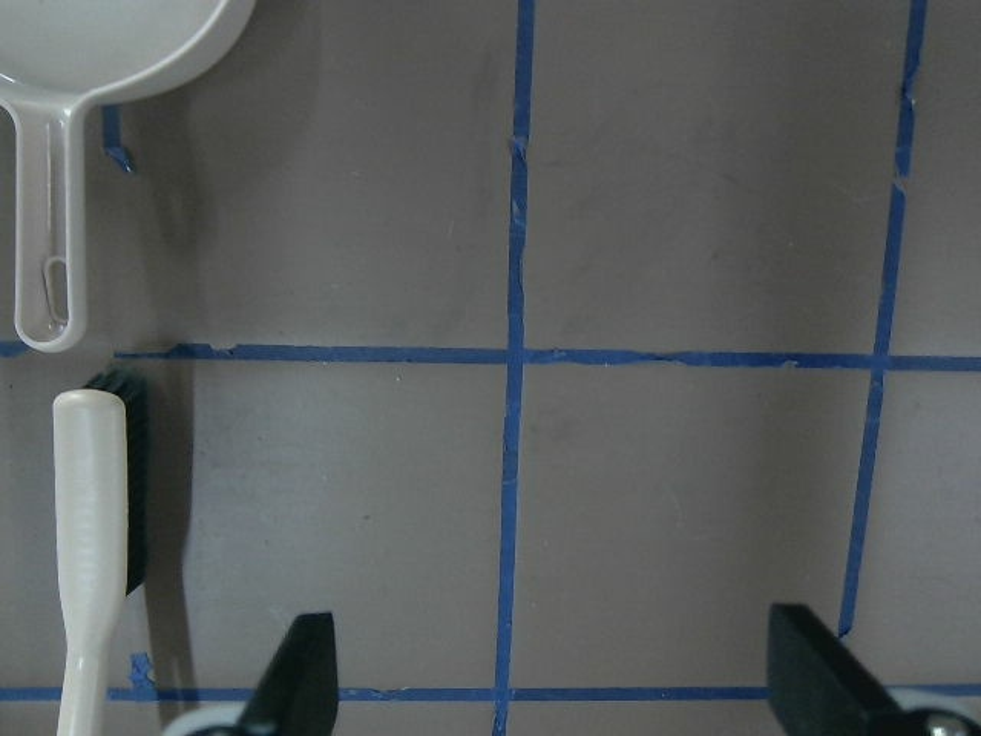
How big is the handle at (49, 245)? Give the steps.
True span ≈ 13.4 cm
Endpoints: (48, 104), (50, 351)
Apparent span = √((50 − 48)² + (351 − 104)²) = 247 px
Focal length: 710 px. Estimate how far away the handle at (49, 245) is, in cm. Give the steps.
Depth = focal length × true span / apparent span = 710 × 13.4 / 247 = 38.5 cm
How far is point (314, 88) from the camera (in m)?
0.42
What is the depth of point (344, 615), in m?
0.48
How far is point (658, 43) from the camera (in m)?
0.42
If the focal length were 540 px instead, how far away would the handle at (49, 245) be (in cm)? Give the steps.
Depth = focal length × true span / apparent span = 540 × 13.4 / 247 = 29.3 cm
